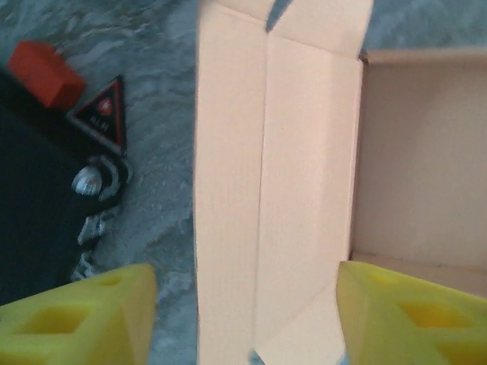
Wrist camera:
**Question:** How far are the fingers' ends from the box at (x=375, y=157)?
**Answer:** 195 mm

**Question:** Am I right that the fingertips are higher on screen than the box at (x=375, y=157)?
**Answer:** no

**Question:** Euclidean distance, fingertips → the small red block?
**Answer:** 298 mm

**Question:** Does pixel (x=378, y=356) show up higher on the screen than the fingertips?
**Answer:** no

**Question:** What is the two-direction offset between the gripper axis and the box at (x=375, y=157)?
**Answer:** 97 mm right / 45 mm down

